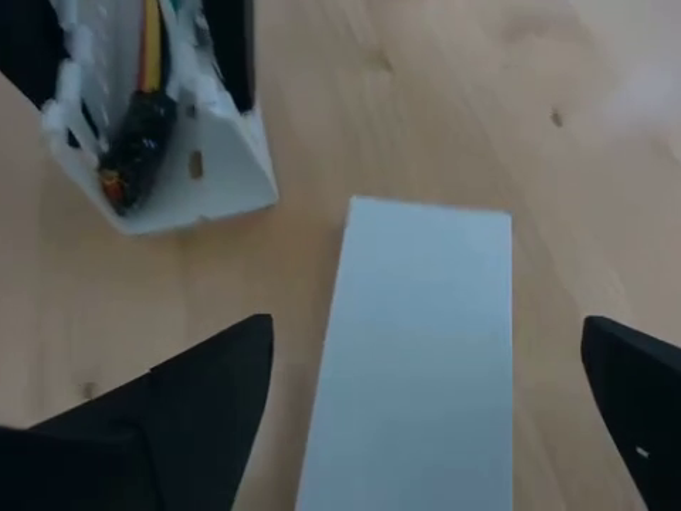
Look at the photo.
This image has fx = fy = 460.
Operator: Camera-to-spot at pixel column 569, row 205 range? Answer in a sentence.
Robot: From the lens, the spot at pixel column 569, row 205 is about 15.9 centimeters away.
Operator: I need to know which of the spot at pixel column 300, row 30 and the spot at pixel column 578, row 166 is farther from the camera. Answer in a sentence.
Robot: From the camera's viewpoint, the farther of the spot at pixel column 300, row 30 and the spot at pixel column 578, row 166 is the spot at pixel column 300, row 30.
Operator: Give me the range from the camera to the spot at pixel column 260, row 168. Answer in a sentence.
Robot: The camera sees the spot at pixel column 260, row 168 at a depth of 14.9 centimeters.
